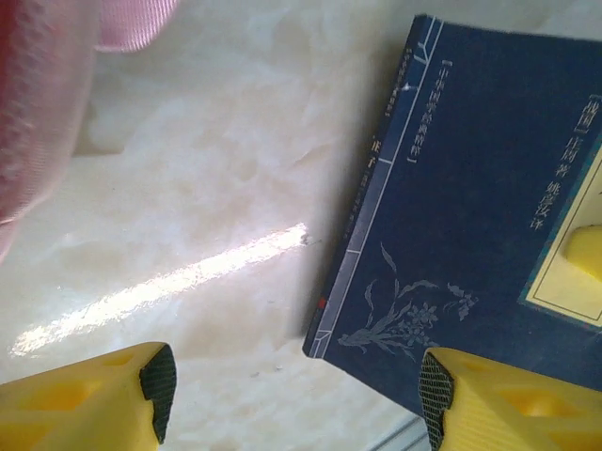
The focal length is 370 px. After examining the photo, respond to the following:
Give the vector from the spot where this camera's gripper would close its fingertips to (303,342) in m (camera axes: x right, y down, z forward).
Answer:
(0.004, 0.035, 0.131)

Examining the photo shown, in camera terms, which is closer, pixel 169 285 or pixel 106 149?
pixel 106 149

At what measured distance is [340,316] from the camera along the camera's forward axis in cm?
20.5

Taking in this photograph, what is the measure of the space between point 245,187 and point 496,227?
11.5 cm

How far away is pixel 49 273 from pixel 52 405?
0.093 m

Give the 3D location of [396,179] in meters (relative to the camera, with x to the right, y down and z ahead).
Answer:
(0.050, -0.024, 0.184)

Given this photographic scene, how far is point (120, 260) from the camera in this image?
158mm

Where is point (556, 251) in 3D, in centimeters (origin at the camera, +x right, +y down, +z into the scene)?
(10.9, 0.9, 15.3)

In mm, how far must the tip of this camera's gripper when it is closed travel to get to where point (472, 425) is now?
41

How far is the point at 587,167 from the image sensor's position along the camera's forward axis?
0.145m

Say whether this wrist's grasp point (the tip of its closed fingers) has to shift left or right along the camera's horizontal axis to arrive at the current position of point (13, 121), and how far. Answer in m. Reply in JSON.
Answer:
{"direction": "left", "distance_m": 0.063}

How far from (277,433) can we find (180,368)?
0.301ft

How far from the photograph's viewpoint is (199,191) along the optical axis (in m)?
0.166

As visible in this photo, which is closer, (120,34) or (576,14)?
(120,34)

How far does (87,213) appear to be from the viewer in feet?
0.480

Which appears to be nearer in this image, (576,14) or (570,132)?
(570,132)

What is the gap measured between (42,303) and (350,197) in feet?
0.508

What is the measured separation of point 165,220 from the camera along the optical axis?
6.39 inches

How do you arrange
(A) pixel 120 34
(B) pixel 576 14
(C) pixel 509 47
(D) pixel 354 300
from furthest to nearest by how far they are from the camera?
(B) pixel 576 14
(D) pixel 354 300
(C) pixel 509 47
(A) pixel 120 34

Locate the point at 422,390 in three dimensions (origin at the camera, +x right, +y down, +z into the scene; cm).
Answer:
(3.3, 4.1, 9.4)

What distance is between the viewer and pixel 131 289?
0.164 m

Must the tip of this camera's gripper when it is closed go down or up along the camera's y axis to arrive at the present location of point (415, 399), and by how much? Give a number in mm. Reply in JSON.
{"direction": "down", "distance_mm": 52}

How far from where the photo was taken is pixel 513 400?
0.234 feet

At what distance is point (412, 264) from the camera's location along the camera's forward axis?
0.599 feet

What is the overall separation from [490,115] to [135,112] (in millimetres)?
148

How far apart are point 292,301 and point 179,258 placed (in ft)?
0.234

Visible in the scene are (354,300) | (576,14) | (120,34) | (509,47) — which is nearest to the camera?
(120,34)
